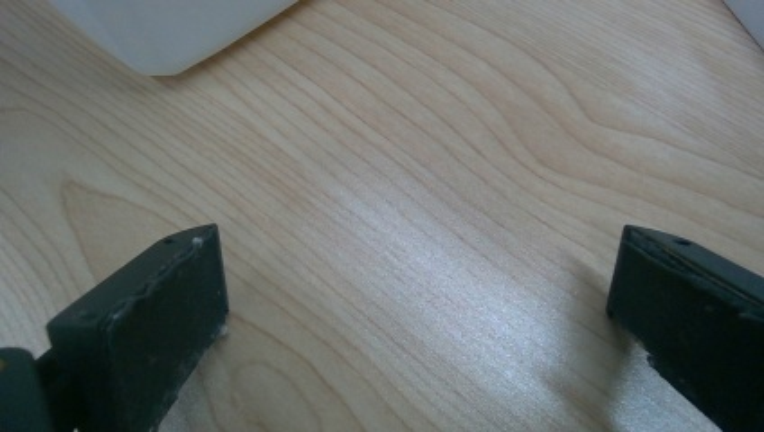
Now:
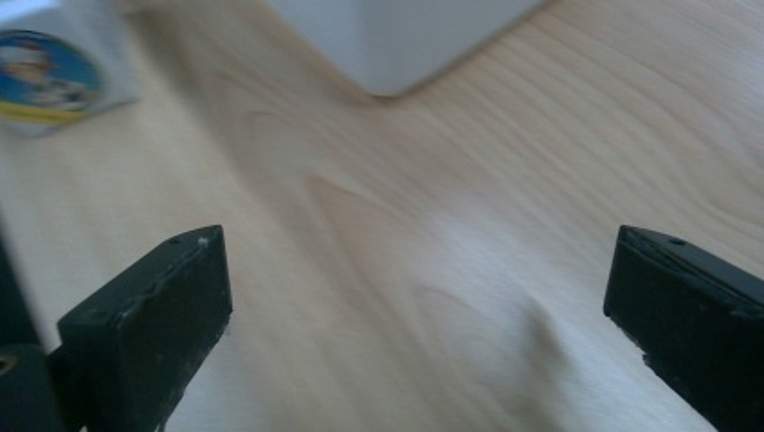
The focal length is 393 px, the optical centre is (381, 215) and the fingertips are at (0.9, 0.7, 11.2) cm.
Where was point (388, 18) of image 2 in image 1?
out of view
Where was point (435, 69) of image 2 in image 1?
[224, 38]
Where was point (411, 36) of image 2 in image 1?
out of view
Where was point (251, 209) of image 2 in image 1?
out of view
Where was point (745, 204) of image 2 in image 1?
[574, 160]
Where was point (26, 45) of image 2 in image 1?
out of view
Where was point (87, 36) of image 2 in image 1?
out of view
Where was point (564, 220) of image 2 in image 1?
[375, 200]
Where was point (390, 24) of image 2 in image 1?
out of view
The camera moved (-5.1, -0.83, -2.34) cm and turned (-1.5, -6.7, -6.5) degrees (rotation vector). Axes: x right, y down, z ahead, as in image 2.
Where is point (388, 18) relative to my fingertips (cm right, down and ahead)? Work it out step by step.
Match in image 1: out of view, so can't triangulate
Depth: about 12.5 cm
Right of the camera = (x - centre x) * depth / focal length = (388 - 381) * 12.5 / 393 = 0.2 cm
Down from the camera = (y - centre y) * depth / focal length = (18 - 215) * 12.5 / 393 = -6.3 cm
Offset = (right, down, depth) - fingertips = (0.2, -6.3, 12.5) - (0.9, 0.7, 11.2) = (-0.7, -7.0, 1.3) cm
Is that point where the fingertips would close? no
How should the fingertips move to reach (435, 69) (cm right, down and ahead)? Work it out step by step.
Match in image 1: (224, 38)
Lens distortion: small
With the camera's turn undone = (224, 38) rotated by (1.5, 6.7, 6.5) degrees = (294, 18)
Disparity in x = 294 - 435 = -141 px
Pixels from centre = 294 - 381 = -87 px
Depth = (focal length * move right - pixels from centre * move ahead) / disparity = (393 * (-5.1) - (-87) * (-2.34)) / (-141) = (-2004.3 - 203.58) / (-141) = -2207.88 / (-141) = 15.7 cm
Right of the camera = (x - centre x) * depth / focal length = (435 - 381) * 15.7 / 393 = 2.2 cm
Down from the camera = (y - centre y) * depth / focal length = (69 - 215) * 15.7 / 393 = -5.8 cm
Offset = (right, down, depth) - fingertips = (2.2, -5.8, 15.7) - (0.9, 0.7, 11.2) = (1.3, -6.5, 4.5) cm
Is that point where the fingertips would close? no
